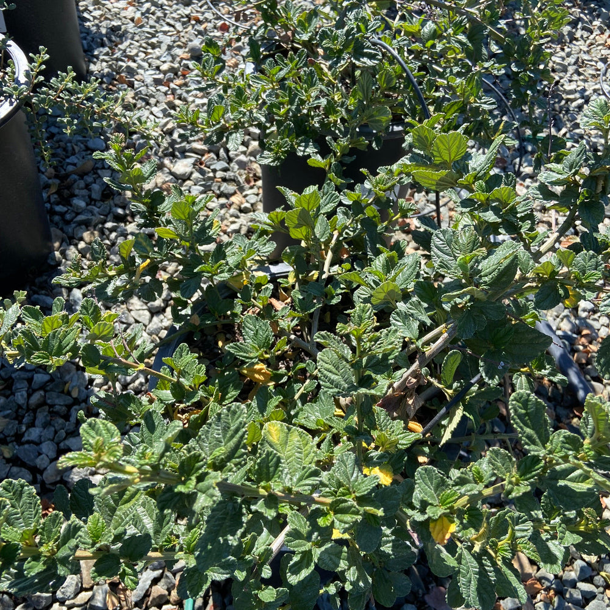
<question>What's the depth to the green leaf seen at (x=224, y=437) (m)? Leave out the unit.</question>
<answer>0.873</answer>
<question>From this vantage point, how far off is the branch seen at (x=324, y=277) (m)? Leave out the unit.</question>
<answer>1.233</answer>
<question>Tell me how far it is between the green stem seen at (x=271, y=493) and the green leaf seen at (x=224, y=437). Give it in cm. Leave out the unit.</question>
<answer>7.7</answer>
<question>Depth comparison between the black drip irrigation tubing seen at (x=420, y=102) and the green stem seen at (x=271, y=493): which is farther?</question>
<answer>black drip irrigation tubing</answer>
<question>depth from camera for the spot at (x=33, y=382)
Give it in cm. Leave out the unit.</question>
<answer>145.0</answer>
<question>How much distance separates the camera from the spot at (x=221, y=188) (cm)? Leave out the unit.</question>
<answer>177.4</answer>
